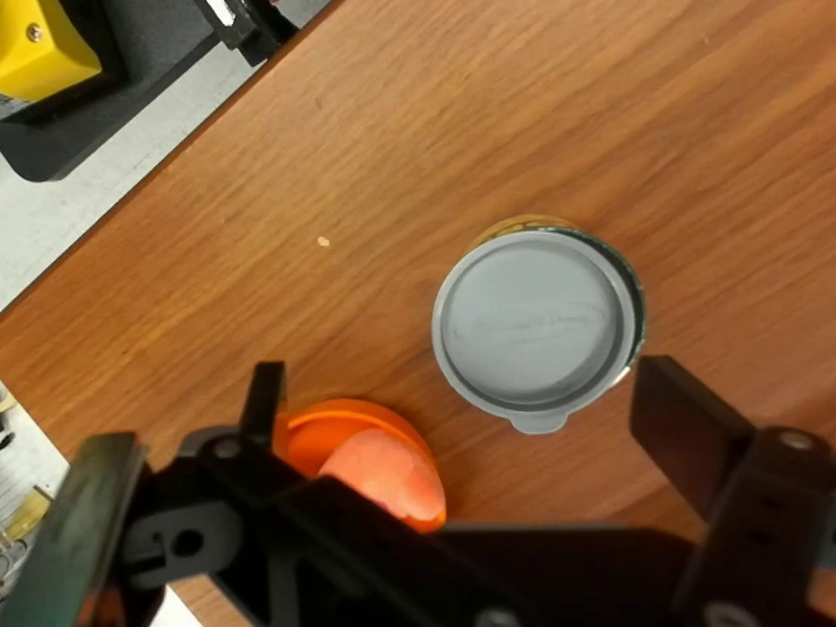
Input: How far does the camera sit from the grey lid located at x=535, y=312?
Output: around 0.220 m
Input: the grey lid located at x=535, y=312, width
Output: around 0.066 m
